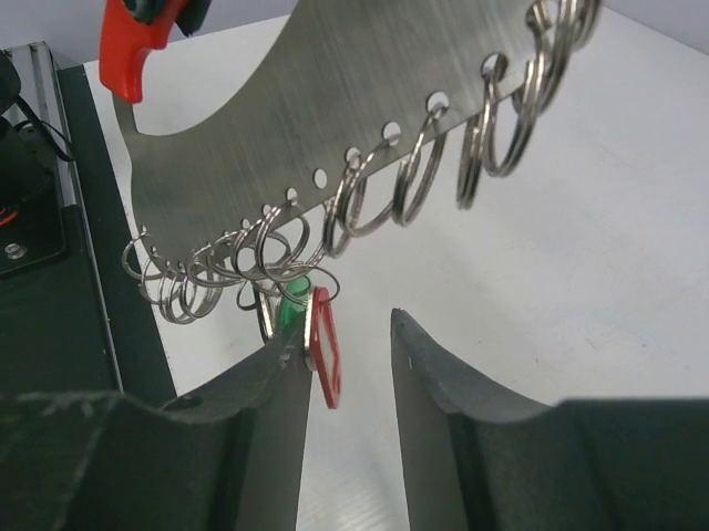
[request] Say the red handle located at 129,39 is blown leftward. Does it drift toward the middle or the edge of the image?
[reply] The edge.
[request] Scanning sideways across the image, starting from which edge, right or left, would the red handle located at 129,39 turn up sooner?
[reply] Left.
